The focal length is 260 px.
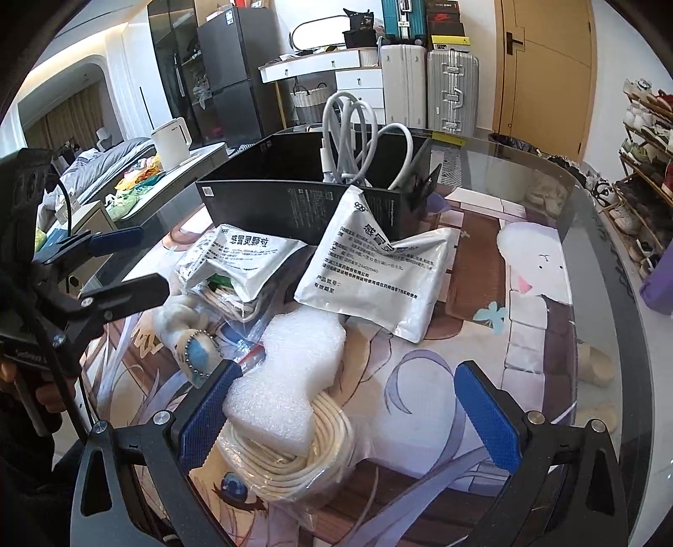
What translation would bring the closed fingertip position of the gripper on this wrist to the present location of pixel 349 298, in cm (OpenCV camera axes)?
(-0.1, -3.3, 1.1)

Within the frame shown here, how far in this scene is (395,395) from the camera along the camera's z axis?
131 millimetres

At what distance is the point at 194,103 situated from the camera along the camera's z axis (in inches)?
70.82

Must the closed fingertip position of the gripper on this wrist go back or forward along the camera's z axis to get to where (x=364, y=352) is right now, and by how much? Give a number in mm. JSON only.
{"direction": "forward", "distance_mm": 21}

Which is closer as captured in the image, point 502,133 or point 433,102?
point 433,102

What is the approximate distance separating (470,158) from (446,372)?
406 millimetres

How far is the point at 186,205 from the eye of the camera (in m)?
0.330

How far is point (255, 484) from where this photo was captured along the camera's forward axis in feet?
0.288

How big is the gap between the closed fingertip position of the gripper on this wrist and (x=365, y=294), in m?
0.038

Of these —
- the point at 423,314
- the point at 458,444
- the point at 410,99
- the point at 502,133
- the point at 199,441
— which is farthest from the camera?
the point at 502,133

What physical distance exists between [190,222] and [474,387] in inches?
13.59

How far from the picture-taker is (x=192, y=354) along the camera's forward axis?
114 millimetres

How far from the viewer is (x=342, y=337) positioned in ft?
0.437

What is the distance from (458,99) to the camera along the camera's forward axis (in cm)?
123.6

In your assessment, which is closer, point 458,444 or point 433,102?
point 458,444

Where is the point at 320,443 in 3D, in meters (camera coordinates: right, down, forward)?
(-0.013, 0.066, 0.098)

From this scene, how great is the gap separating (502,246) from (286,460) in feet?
0.746

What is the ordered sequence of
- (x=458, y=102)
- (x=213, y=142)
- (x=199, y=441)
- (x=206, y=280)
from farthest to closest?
1. (x=213, y=142)
2. (x=458, y=102)
3. (x=206, y=280)
4. (x=199, y=441)

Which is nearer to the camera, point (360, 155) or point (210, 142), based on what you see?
point (360, 155)

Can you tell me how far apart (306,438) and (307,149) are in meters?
0.263

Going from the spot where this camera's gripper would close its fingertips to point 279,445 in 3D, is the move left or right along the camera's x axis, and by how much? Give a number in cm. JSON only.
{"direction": "left", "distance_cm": 2.9}

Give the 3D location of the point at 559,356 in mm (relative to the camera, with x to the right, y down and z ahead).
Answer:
(143, 44, 128)

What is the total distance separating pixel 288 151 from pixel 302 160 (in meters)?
0.021

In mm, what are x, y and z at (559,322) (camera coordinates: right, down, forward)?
(157, 23, 144)

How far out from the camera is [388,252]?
14.0 cm

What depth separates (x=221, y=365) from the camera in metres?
0.096

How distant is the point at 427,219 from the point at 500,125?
7.543ft
